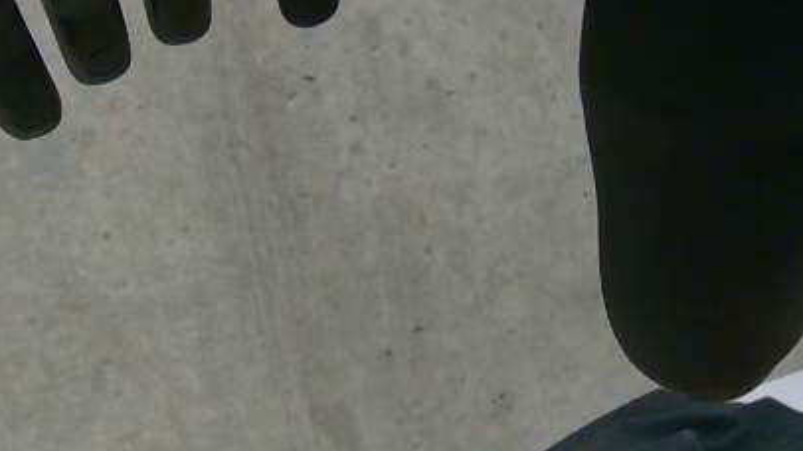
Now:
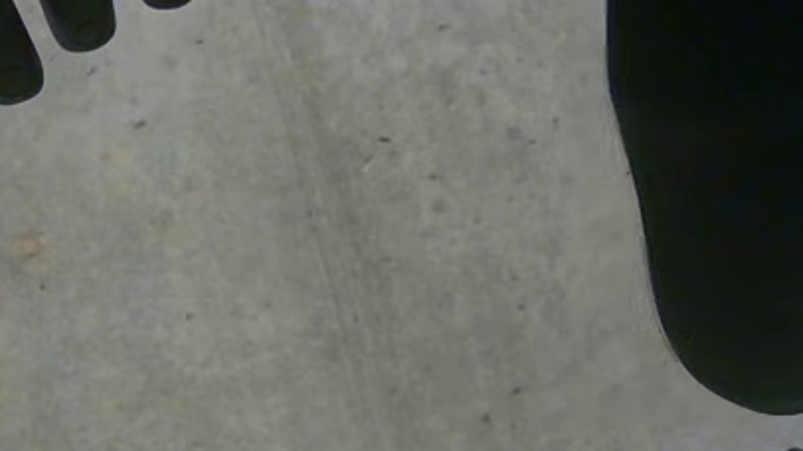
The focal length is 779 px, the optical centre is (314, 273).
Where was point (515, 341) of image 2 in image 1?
[420, 282]
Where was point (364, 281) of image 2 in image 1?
[281, 215]
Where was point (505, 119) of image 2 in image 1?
[425, 69]
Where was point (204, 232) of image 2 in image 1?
[126, 154]
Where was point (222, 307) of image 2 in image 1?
[139, 229]
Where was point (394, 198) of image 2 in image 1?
[315, 136]
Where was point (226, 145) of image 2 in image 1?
[152, 69]
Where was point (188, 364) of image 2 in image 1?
[103, 283]
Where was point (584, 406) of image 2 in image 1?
[479, 348]
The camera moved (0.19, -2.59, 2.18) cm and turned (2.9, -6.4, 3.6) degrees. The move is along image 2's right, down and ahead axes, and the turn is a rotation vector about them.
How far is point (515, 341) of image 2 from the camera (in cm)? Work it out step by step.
Match in image 1: (420, 282)
Lens distortion: small
With the camera's turn undone = (420, 282) rotated by (-2.9, 6.4, -3.6) degrees = (512, 313)
Shift in y = 313 - 341 = -28 px
Pixels from centre = 313 - 273 = 40 px
Depth = (focal length · move down - pixels from centre · move ahead) / shift = (779 · (-2.59) - 40 · 2.18) / (-28) = (-2017.61 - 87.2) / (-28) = -2104.81 / (-28) = 75.2 cm
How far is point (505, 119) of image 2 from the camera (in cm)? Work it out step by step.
Match in image 1: (425, 69)
Lens distortion: small
With the camera's turn undone = (425, 69) rotated by (-2.9, 6.4, -3.6) degrees = (502, 97)
Shift in y = 97 - 119 = -22 px
Pixels from centre = 97 - 273 = -176 px
Depth = (focal length · move down - pixels from centre · move ahead) / shift = (779 · (-2.59) - (-176) · 2.18) / (-22) = (-2017.61 - (-383.68)) / (-22) = -1633.93 / (-22) = 74.3 cm
